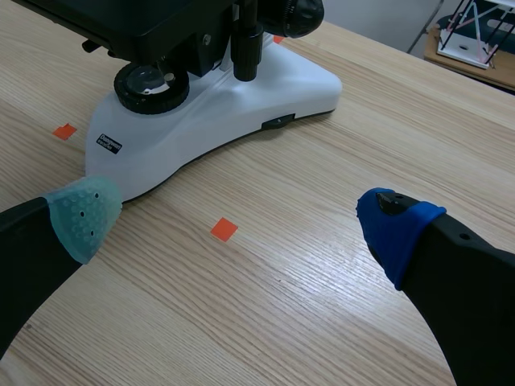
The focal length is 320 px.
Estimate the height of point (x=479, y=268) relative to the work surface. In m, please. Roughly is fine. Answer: Its height is 0.22 metres.
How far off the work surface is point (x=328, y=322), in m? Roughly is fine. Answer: It's 0.00 metres up.
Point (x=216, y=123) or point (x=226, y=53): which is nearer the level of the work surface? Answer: It's point (x=216, y=123).
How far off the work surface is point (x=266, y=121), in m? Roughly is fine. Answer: Its height is 0.02 metres.
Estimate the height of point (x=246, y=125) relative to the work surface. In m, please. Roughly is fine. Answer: Its height is 0.03 metres.
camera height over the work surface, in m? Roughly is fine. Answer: It's 0.28 metres up.
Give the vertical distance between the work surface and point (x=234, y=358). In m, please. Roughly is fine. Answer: It's 0.00 metres up.
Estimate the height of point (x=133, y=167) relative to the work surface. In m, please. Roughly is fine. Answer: Its height is 0.05 metres.
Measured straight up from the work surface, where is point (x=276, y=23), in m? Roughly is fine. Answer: Its height is 0.13 metres.
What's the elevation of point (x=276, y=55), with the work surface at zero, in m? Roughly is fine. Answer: It's 0.06 metres up.
